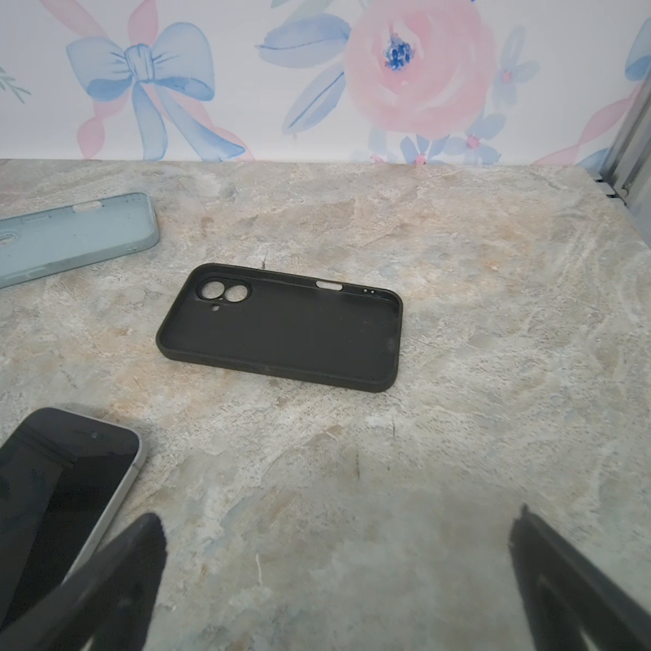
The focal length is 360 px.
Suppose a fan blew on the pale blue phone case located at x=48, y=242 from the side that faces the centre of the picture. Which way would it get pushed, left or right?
left
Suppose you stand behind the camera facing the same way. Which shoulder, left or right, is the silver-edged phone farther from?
right
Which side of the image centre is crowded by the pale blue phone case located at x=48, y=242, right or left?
left
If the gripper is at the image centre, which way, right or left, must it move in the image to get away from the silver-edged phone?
right
